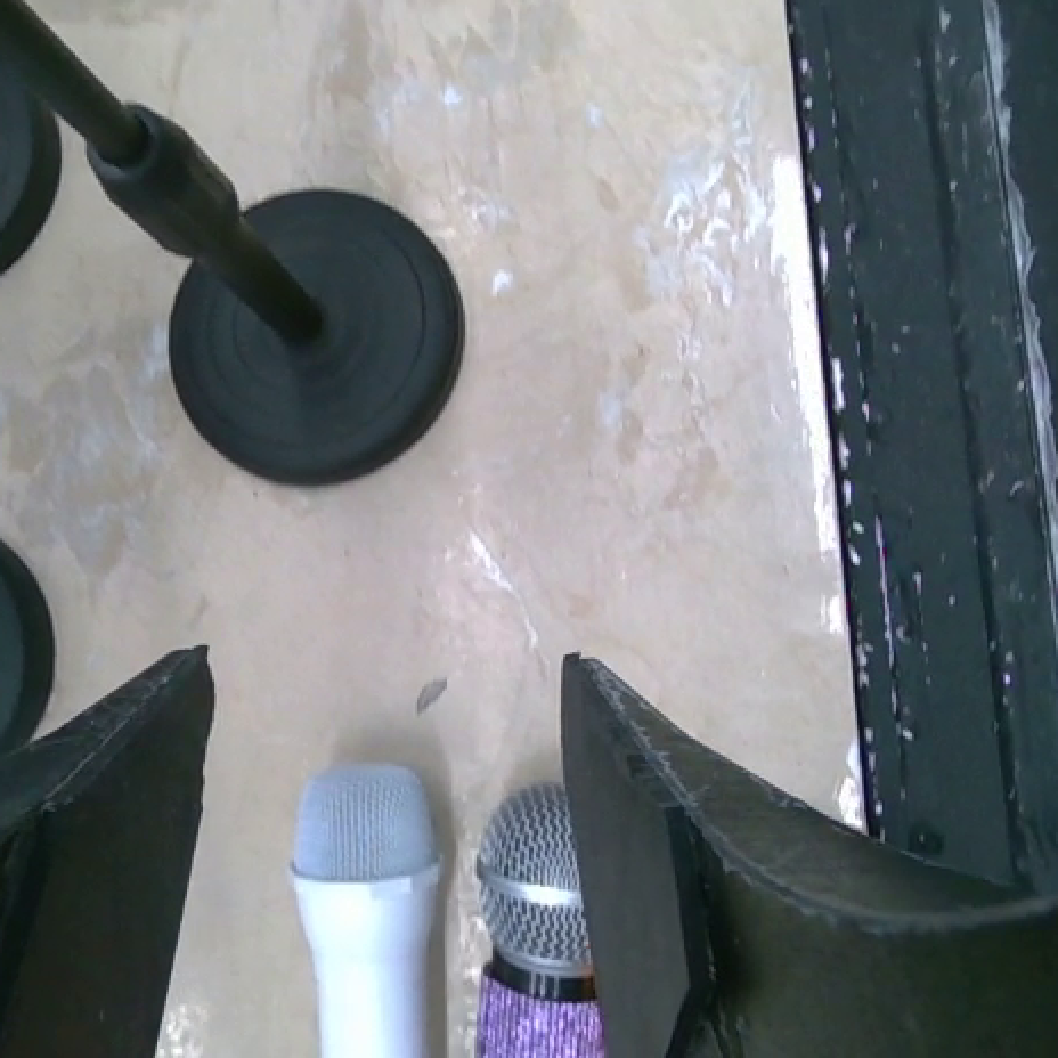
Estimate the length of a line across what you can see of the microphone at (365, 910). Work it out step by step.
True size ≈ 4.1 cm
Edge pixels: (299, 910), (434, 910)
Apparent size = 434 − 299 = 135 px
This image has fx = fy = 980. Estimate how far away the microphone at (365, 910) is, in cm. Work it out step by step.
Depth = focal length × true size / apparent size = 980 × 4.1 / 135 = 29.8 cm
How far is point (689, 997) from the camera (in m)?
0.08
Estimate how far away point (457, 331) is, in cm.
35.1
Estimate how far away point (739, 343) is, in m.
0.34
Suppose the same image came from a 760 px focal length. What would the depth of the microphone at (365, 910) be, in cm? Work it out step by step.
Depth = focal length × true size / apparent size = 760 × 4.1 / 135 = 23.1 cm
